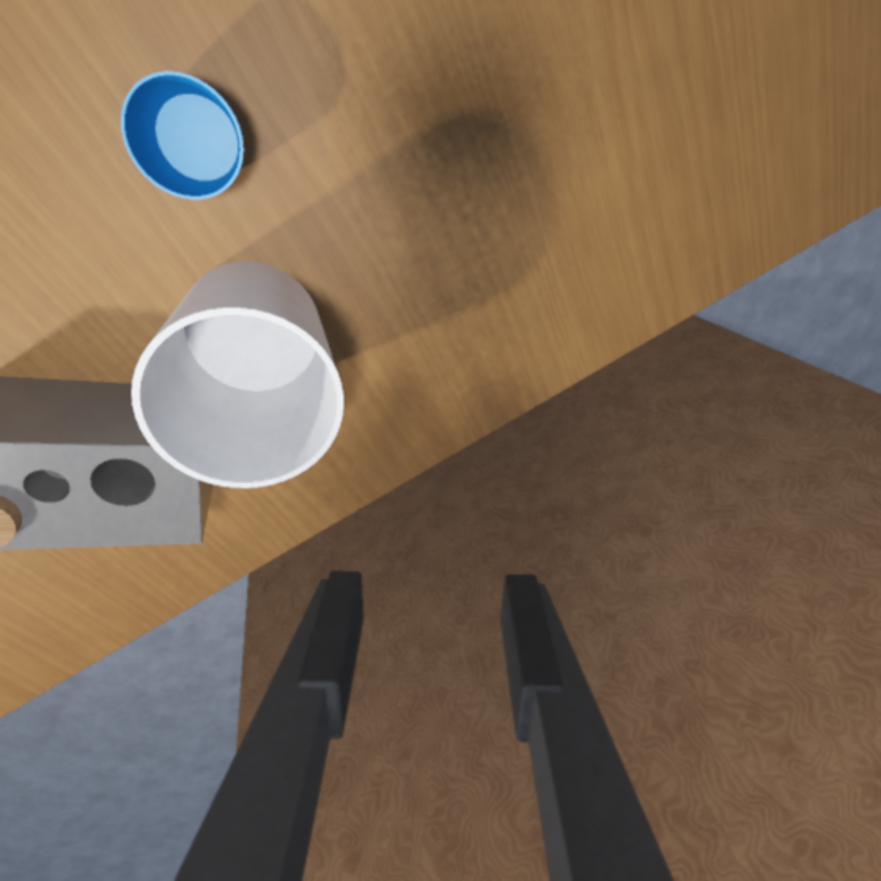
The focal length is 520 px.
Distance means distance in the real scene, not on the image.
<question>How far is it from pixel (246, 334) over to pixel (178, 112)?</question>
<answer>4.6 inches.</answer>
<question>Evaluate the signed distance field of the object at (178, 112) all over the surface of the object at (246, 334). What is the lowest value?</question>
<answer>1.5 inches.</answer>
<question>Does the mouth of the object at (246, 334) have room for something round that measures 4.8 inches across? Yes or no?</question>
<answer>No.</answer>
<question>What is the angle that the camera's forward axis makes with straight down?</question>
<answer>33 degrees.</answer>
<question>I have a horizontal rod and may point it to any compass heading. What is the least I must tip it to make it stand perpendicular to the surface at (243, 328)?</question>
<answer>90 degrees.</answer>
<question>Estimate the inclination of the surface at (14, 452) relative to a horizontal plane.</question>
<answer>1 degree.</answer>
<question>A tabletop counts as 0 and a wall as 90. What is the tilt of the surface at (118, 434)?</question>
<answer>90 degrees.</answer>
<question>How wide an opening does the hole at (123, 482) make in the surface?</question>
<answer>1.2 inches.</answer>
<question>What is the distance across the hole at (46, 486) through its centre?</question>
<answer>0.8 inches.</answer>
